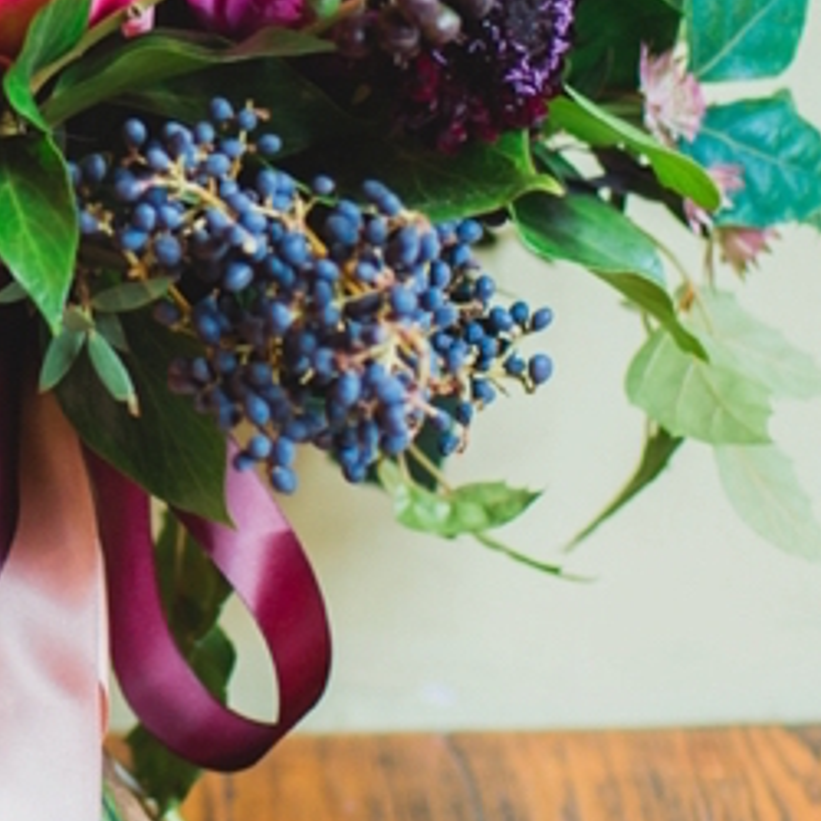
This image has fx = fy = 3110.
Depth reading at the blue berry cluster at 307,297? Report lengths in m. Round it.
Answer: 0.64
Is the spot at 448,195 farther from the camera than the spot at 484,730? True or false?
Answer: False.
What's the range from the camera to the spot at 444,642? Report lengths in m. Round it.
Answer: 0.89
The spot at 123,671 closer than 1.2 m to the lens? True or false?
Answer: True.
What distance is there between the blue berry cluster at 307,297 and the spot at 484,730? Report lengths in m. Round it.
Answer: 0.29
